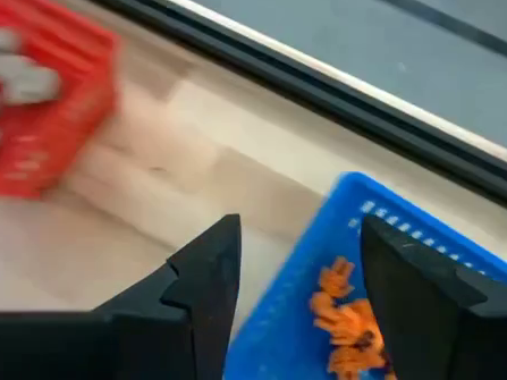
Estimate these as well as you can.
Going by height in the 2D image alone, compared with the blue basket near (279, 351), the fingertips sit higher.
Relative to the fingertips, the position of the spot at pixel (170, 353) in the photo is lower.
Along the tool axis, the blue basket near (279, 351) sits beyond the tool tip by 62 mm.
